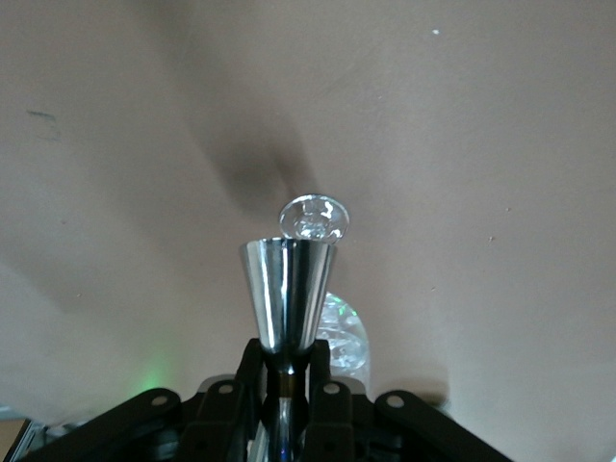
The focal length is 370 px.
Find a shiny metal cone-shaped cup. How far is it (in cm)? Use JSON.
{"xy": [287, 269], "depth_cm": 13.3}
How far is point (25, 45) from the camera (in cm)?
26.0
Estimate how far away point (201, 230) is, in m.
0.382
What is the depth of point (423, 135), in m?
0.308
